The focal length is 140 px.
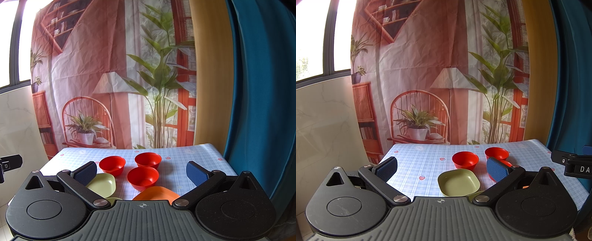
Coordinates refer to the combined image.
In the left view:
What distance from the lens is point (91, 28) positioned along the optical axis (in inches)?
25.82

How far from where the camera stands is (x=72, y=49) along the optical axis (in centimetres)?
72.3

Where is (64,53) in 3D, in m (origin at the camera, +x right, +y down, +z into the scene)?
(-0.539, -0.525, 0.737)

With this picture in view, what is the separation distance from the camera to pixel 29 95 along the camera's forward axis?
959 mm

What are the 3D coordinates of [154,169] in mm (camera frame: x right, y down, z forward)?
(45, 155, 528)

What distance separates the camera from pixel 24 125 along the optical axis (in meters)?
0.96

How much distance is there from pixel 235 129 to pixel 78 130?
1.06m

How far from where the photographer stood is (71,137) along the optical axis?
0.97 m

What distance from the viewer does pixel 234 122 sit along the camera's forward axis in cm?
72.0

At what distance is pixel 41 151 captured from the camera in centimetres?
112.5

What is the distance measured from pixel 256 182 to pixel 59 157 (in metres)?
0.88

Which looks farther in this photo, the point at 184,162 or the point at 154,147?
the point at 154,147

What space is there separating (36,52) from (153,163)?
3.997ft

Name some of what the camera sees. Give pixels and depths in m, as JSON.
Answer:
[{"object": "square green plate", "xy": [103, 186], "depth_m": 0.502}, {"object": "orange plate", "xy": [156, 192], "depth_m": 0.451}, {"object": "blue curtain", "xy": [259, 92], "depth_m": 0.318}, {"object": "table", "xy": [185, 154], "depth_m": 0.709}]

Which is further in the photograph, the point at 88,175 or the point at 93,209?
the point at 88,175

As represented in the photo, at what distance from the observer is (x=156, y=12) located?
0.58m

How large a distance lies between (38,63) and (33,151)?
84.2 centimetres

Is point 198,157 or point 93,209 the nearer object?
point 93,209
